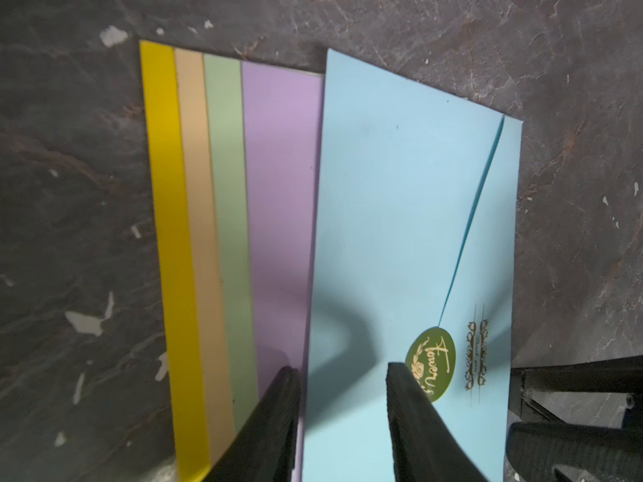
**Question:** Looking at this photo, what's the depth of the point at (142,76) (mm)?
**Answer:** 80 mm

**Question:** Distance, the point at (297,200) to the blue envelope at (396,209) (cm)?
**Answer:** 4.2 cm

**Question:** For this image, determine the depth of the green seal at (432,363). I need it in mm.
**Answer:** 121 mm

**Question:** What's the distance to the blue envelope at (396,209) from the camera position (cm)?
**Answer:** 10.9 cm

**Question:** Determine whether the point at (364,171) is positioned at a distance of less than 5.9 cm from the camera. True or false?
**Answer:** false

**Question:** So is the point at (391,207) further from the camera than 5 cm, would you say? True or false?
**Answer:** true

